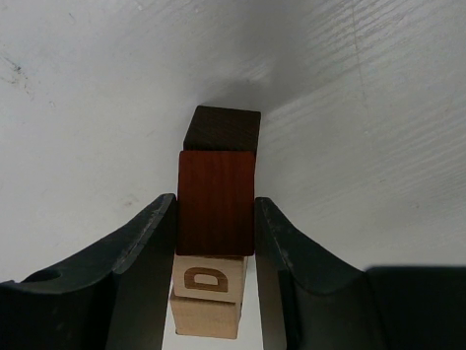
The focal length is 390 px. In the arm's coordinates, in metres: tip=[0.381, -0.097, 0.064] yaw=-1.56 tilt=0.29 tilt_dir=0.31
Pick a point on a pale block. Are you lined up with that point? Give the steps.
Pale block: at (200, 317)
Where the gripper would land: (216, 205)
Offset right in the image ≈ -0.007 m
Offset up in the image ≈ -0.055 m
Image right, in the arm's axes = (cos(yaw), sin(yaw)) = (cos(-1.56), sin(-1.56)) = (0.011, -1.000)
Image up, in the arm's axes = (-sin(yaw), cos(yaw)) = (1.000, 0.011)
Move = offset right × image right + offset up × image up = -0.007 × (0.011, -1.000) + (-0.055) × (1.000, 0.011) = (-0.055, 0.006) m
Goal = tip + move = (0.381, -0.097) + (-0.055, 0.006) = (0.326, -0.091) m
Length of the move = √((-0.055)² + 0.006²) = 0.055 m
Lined up (within 0.02 m)? 0.055 ≥ 0.02, so no
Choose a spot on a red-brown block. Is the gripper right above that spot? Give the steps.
Red-brown block: at (216, 179)
Where the gripper would land: (216, 205)
Offset right in the image ≈ 0.000 m
Offset up in the image ≈ 0.011 m
Image right, in the arm's axes = (cos(yaw), sin(yaw)) = (cos(-1.56), sin(-1.56)) = (0.011, -1.000)
Image up, in the arm's axes = (-sin(yaw), cos(yaw)) = (1.000, 0.011)
Move = offset right × image right + offset up × image up = 0.000 × (0.011, -1.000) + 0.011 × (1.000, 0.011) = (0.011, 0.000) m
Goal = tip + move = (0.381, -0.097) + (0.011, 0.000) = (0.392, -0.097) m
Length of the move = √(0.011² + 0.000²) = 0.011 m
Lined up (within 0.02 m)? 0.011 < 0.02, so yes
